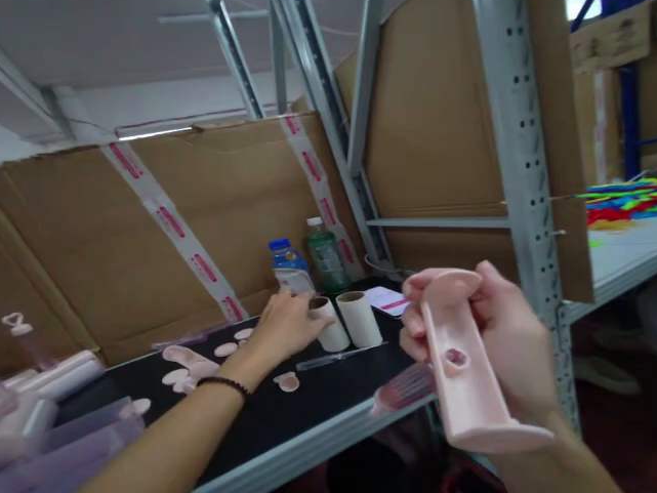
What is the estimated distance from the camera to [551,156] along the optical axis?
1.450 ft

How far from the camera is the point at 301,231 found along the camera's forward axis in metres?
0.744

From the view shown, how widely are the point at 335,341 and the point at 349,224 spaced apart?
1.368 ft

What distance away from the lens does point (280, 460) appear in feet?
1.005

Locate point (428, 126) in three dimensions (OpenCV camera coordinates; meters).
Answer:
(0.162, -0.260, 0.581)

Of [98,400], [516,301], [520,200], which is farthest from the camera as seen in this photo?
[98,400]

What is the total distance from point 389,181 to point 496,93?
12.68 inches

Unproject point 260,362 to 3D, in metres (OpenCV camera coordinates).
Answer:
(-0.069, 0.153, 0.319)

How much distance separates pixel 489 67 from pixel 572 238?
11.57 inches

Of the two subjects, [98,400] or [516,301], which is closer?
[516,301]

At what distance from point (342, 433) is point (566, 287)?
40.0 cm

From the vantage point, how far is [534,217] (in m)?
0.452

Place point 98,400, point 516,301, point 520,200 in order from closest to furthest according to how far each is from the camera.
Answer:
point 516,301 < point 520,200 < point 98,400

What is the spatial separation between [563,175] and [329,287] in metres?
0.462

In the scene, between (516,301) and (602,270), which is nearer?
(516,301)

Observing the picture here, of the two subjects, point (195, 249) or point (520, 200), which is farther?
point (195, 249)

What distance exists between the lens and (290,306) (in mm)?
392

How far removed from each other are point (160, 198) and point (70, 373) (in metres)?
0.427

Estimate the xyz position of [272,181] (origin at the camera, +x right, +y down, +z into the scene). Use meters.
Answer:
(-0.123, -0.181, 0.712)

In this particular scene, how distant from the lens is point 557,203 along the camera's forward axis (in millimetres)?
465

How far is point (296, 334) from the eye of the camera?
36.4 centimetres

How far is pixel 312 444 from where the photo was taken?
1.058ft

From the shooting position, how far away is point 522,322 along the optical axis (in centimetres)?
19.5
